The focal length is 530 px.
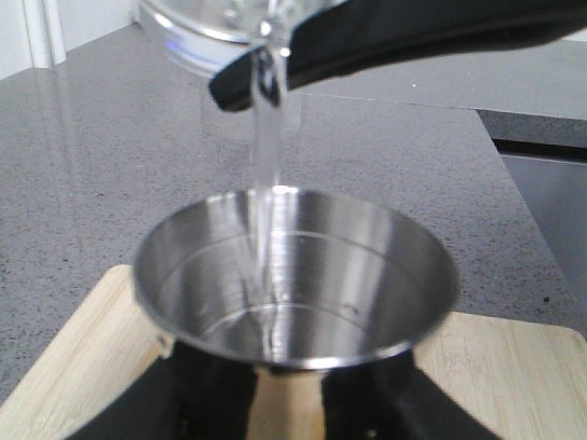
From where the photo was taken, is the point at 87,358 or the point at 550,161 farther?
the point at 550,161

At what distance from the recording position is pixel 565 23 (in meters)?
0.086

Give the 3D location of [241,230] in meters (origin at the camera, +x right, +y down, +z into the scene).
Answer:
(-0.010, 0.002, 0.097)

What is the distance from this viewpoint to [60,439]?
0.069 meters

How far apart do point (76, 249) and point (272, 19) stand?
1.041ft

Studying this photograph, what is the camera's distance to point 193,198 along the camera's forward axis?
1.477 feet

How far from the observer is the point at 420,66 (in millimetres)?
924

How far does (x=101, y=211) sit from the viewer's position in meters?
0.421

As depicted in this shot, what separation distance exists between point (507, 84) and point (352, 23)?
33.70 inches

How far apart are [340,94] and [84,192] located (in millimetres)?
420

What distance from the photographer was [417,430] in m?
0.077

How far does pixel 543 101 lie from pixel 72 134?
2.107ft

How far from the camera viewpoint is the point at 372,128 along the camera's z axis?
633 mm

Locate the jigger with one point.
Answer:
(295, 276)

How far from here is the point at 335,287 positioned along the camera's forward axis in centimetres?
10.2

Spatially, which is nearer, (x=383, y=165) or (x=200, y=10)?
(x=200, y=10)

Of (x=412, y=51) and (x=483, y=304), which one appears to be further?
(x=483, y=304)

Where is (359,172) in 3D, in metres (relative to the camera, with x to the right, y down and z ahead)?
(0.065, -0.047, 0.522)
